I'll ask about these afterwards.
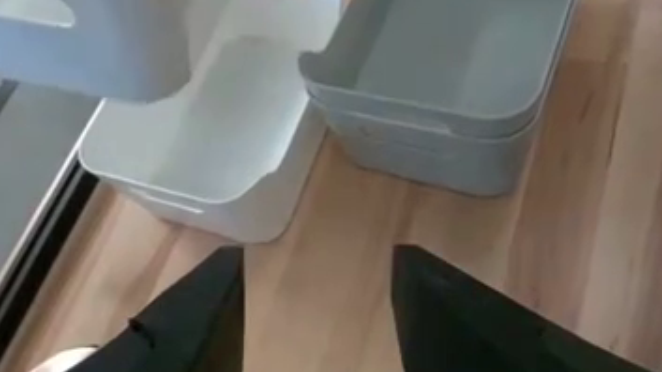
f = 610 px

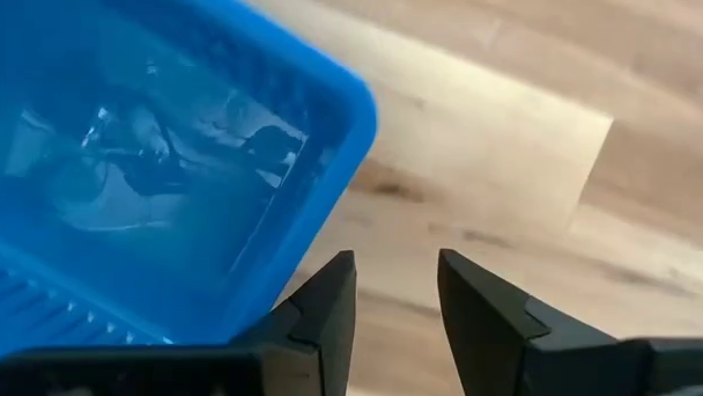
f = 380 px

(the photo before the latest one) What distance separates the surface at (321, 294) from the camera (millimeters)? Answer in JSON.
{"estimate_mm": 397}
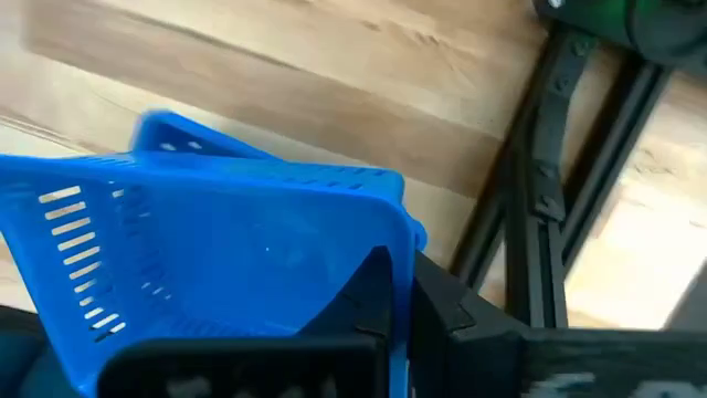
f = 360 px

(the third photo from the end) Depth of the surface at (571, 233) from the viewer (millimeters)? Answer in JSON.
{"estimate_mm": 380}
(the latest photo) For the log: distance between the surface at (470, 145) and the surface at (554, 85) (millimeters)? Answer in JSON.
{"estimate_mm": 60}
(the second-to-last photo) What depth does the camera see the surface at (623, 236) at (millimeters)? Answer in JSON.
{"estimate_mm": 140}
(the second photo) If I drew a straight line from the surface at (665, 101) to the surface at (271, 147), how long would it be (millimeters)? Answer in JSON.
{"estimate_mm": 145}
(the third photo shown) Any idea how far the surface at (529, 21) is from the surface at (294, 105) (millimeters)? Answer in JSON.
{"estimate_mm": 157}
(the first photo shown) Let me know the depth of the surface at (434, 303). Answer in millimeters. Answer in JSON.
{"estimate_mm": 88}
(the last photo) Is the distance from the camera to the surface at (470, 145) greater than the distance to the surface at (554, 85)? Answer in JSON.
{"estimate": true}
